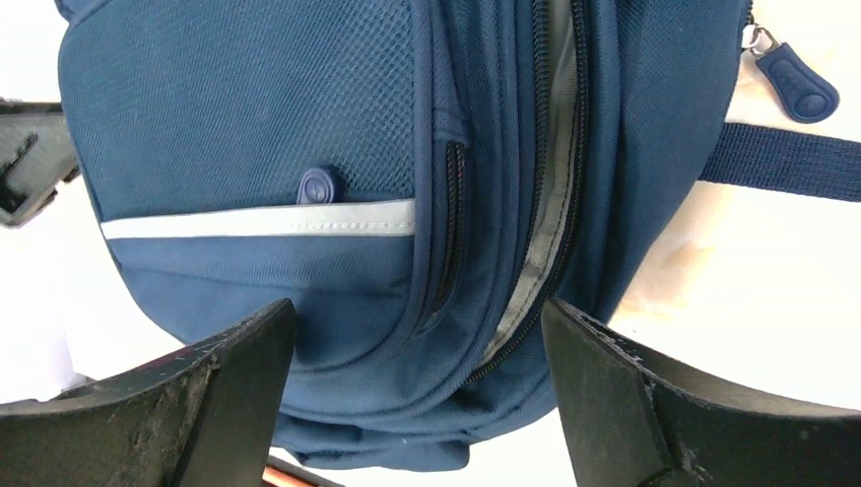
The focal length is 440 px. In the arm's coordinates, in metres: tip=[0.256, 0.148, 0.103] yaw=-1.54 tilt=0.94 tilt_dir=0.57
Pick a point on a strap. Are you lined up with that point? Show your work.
Strap: at (776, 159)
Going straight down, the gripper lands at: (419, 306)
Error right in the image ~ 0.098 m
Error up in the image ~ 0.051 m
Image right, in the arm's axes = (cos(yaw), sin(yaw)) = (cos(-1.54), sin(-1.54)) = (0.031, -1.000)
Image up, in the arm's axes = (-sin(yaw), cos(yaw)) = (1.000, 0.031)
Move = error right * image right + error up * image up = 0.098 * (0.031, -1.000) + 0.051 * (1.000, 0.031) = (0.054, -0.096) m
New position = tip + move = (0.256, 0.148) + (0.054, -0.096) = (0.310, 0.052) m
Distance to move = sqrt(0.054**2 + (-0.096)**2) = 0.110 m
Lined up (within 0.02 m)? 0.110 >= 0.02, so no
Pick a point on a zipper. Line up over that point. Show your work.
Zipper: at (456, 157)
Going straight down, the gripper lands at: (419, 306)
Error right in the image ~ 0.020 m
Error up in the image ~ 0.047 m
Image right, in the arm's axes = (cos(yaw), sin(yaw)) = (cos(-1.54), sin(-1.54)) = (0.031, -1.000)
Image up, in the arm's axes = (-sin(yaw), cos(yaw)) = (1.000, 0.031)
Move = error right * image right + error up * image up = 0.020 * (0.031, -1.000) + 0.047 * (1.000, 0.031) = (0.048, -0.019) m
New position = tip + move = (0.256, 0.148) + (0.048, -0.019) = (0.304, 0.129) m
Distance to move = sqrt(0.048**2 + (-0.019)**2) = 0.052 m
Lined up already (within 0.02 m)? 0.052 >= 0.02, so no
